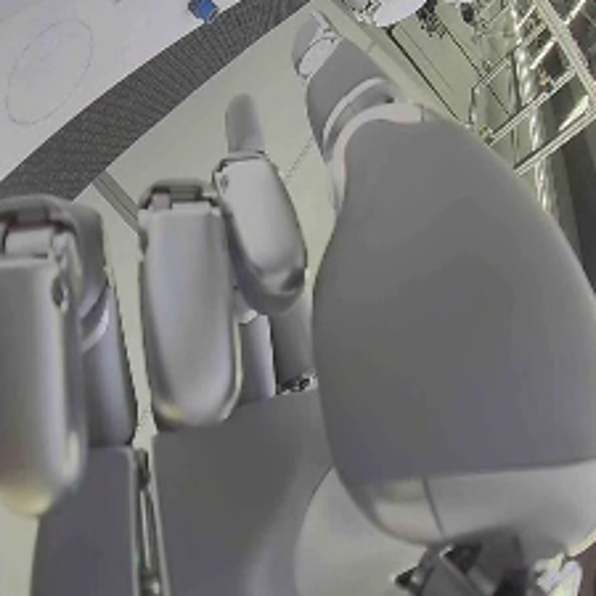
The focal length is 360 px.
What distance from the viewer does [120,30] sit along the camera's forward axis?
20.0 centimetres

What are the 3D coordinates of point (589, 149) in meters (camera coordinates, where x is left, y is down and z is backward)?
(-1.991, -0.691, -1.823)

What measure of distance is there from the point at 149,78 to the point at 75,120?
90 millimetres

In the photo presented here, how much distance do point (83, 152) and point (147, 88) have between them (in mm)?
81

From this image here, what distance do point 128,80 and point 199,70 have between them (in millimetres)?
163

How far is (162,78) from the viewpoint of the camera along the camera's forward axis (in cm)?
32.3

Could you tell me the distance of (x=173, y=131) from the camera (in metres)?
1.155

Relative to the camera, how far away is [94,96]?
23.2cm

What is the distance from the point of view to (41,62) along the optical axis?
155 millimetres

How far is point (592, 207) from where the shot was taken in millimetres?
1713

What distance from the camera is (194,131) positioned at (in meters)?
1.189

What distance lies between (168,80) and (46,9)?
8.75 inches

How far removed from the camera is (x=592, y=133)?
1.841 m

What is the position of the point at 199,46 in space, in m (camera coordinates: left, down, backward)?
(0.117, -0.220, -0.350)

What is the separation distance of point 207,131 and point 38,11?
1.142 metres

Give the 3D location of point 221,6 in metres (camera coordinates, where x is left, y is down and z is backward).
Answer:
(0.087, -0.237, -0.313)

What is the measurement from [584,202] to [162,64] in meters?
2.400

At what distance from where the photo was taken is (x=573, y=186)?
1.791 meters
